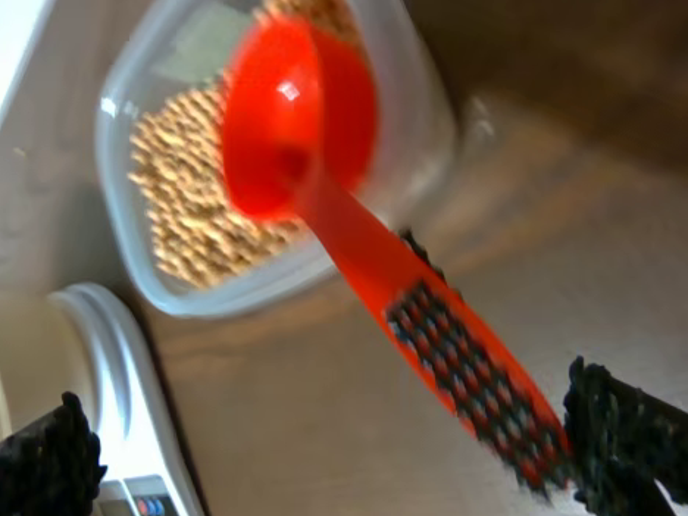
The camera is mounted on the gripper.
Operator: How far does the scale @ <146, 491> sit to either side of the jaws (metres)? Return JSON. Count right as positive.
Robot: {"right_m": -0.127}
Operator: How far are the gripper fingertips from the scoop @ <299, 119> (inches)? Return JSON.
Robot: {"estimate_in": 4.4}
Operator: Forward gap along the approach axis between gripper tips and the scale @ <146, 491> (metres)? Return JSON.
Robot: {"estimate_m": 0.179}
